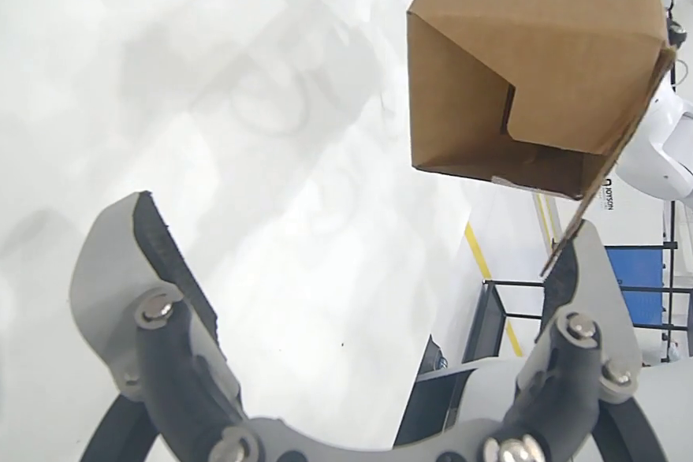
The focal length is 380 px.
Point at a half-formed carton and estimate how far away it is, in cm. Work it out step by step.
Pixel: (532, 50)
Edge pixels: (410, 5), (650, 93)
Apparent span = sqrt((650 - 410)**2 + (93 - 5)**2) = 256 px
Real span ~ 8.2 cm
Depth = focal length * real span / apparent span = 380 * 8.2 / 256 = 12.2 cm
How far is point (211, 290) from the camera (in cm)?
24.0
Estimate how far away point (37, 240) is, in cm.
16.5
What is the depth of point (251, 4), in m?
0.278
